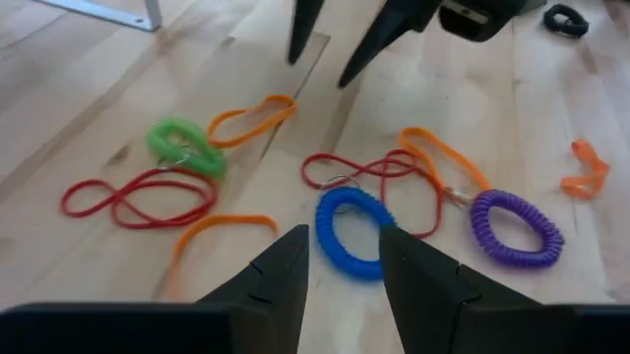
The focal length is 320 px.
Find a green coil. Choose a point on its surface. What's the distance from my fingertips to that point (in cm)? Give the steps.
Where the fingertips would meet: at (347, 235), depth: about 11.0 cm
Green coil: at (202, 158), depth: about 20.3 cm
Forward = object depth - fingertip depth = 20.3 - 11.0 = 9.3 cm
Right of the fingertips: about -8.4 cm
Down from the fingertips: about -3.3 cm
Total distance = sqrt(forward^2 + right^2 + down^2) = sqrt(9.3^2 + (-8.4)^2 + (-3.3)^2) = 13.0 cm
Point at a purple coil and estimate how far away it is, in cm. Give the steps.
Position in the image: (513, 257)
Opposite edges: (472, 206), (557, 259)
Apparent size = sqrt((557 - 472)^2 + (259 - 206)^2) = 100 px
Actual size: about 5.5 cm
Depth = focal length * actual size / apparent size = 320 * 5.5 / 100 = 17.6 cm
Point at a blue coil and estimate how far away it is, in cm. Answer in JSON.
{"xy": [359, 268], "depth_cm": 16.7}
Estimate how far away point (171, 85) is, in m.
0.245
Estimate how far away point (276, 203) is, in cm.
19.4
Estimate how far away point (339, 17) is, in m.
0.332
